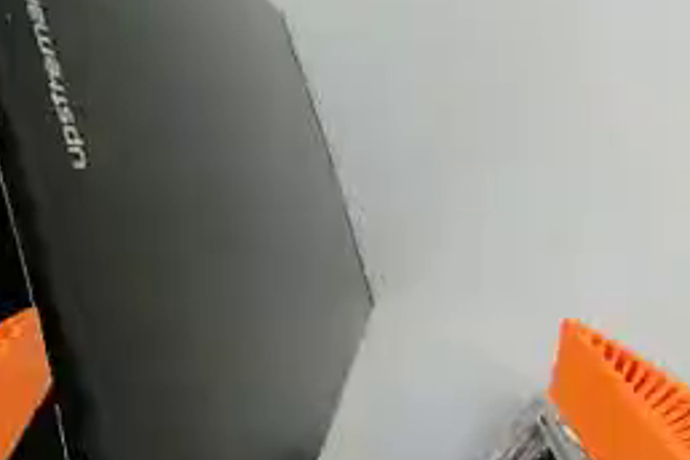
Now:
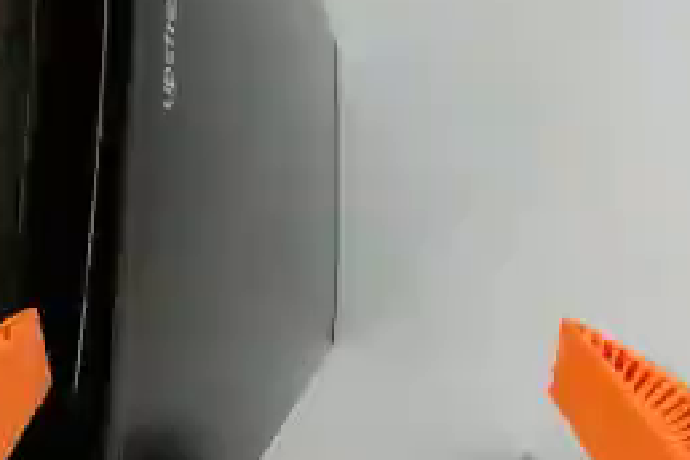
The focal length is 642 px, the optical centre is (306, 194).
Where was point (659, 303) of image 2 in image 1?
[648, 223]
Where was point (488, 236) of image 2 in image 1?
[466, 185]
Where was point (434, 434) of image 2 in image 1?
[444, 387]
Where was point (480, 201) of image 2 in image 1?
[453, 151]
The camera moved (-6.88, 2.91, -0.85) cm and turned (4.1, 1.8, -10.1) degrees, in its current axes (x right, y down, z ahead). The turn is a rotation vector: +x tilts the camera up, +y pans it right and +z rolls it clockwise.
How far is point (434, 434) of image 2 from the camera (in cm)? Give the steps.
Match in image 1: (444, 387)
Lens distortion: small
Corrected for the turn = (444, 387) rotated by (-4.1, -1.8, 10.1) degrees = (386, 457)
Shift in x = 386 - 434 = -48 px
Pixels from centre = 386 - 306 = 80 px
Depth = (focal length * move right - pixels from centre * move ahead) / shift = (642 * (-6.88) - 80 * (-0.85)) / (-48) = (-4416.96 - (-68)) / (-48) = -4348.96 / (-48) = 90.6 cm
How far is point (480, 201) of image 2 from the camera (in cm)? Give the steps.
Match in image 1: (453, 151)
Lens distortion: small
Corrected for the turn = (453, 151) rotated by (-4.1, -1.8, 10.1) degrees = (433, 221)
Shift in x = 433 - 480 = -47 px
Pixels from centre = 433 - 306 = 127 px
Depth = (focal length * move right - pixels from centre * move ahead) / shift = (642 * (-6.88) - 127 * (-0.85)) / (-47) = (-4416.96 - (-107.95)) / (-47) = -4309.01 / (-47) = 91.7 cm
